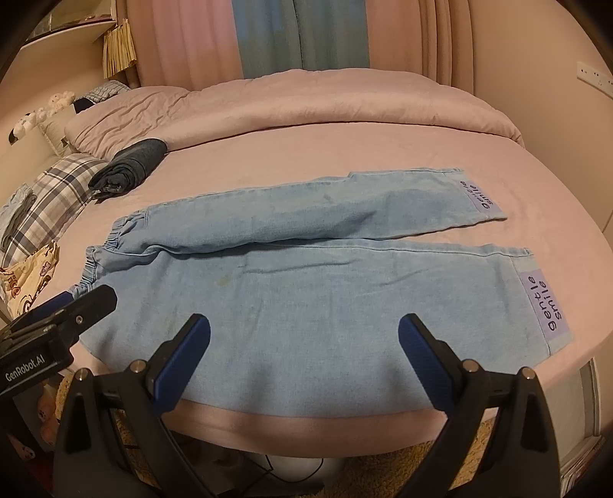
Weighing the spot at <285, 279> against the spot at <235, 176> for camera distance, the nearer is the spot at <285, 279>.
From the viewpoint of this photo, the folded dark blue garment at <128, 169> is 47.2 centimetres away.
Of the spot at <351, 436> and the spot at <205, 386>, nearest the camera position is the spot at <351, 436>.
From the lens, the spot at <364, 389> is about 15.7 centimetres away.
